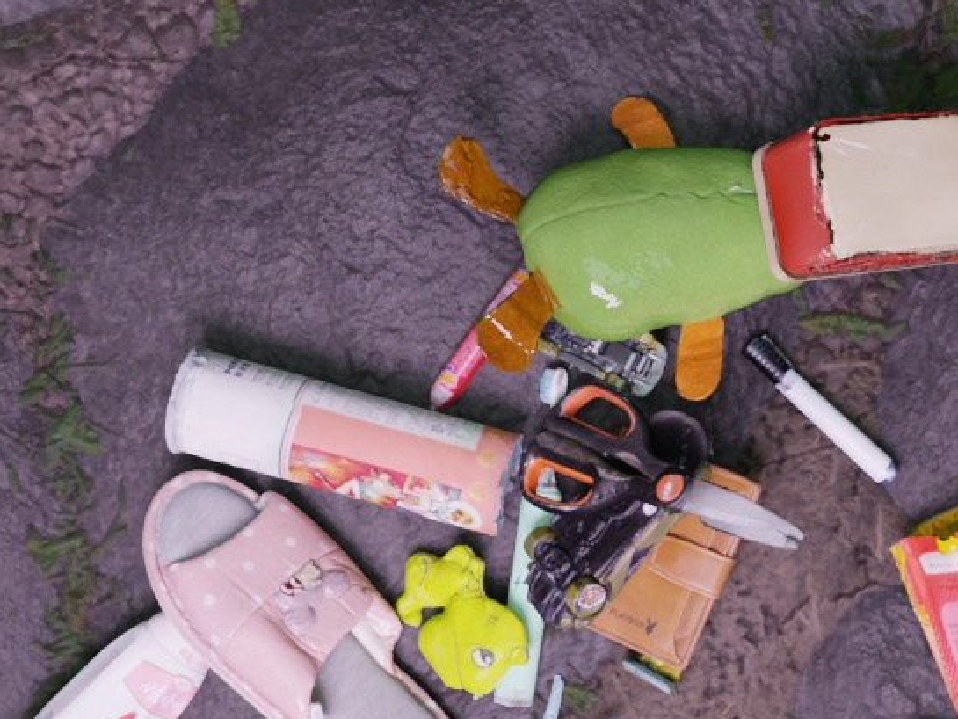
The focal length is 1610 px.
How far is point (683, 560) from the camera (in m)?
1.02
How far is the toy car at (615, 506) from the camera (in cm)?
100.4
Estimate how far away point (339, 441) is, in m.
0.99
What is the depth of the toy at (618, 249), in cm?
99.6
